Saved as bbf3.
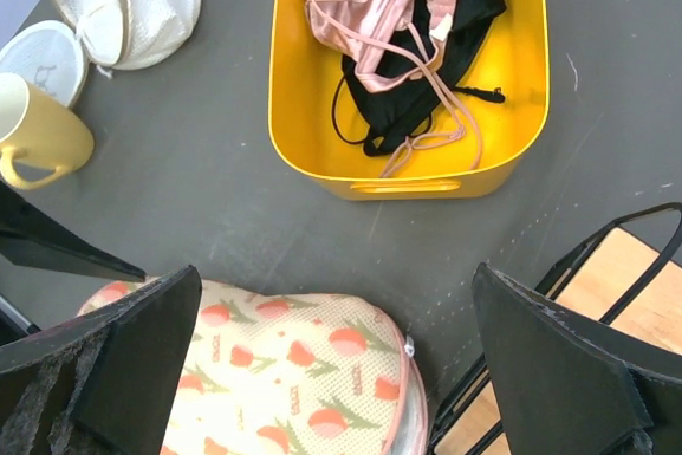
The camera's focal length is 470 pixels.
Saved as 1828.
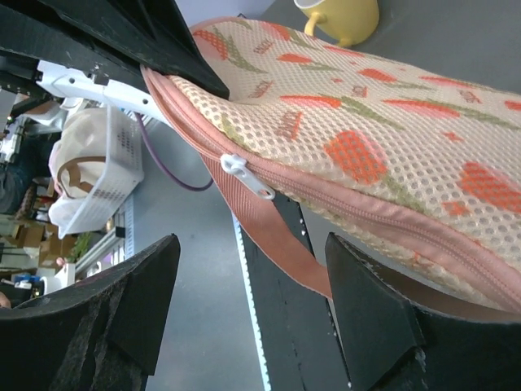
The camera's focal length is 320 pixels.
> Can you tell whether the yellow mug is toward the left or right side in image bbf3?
left
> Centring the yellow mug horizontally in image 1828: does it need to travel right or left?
left
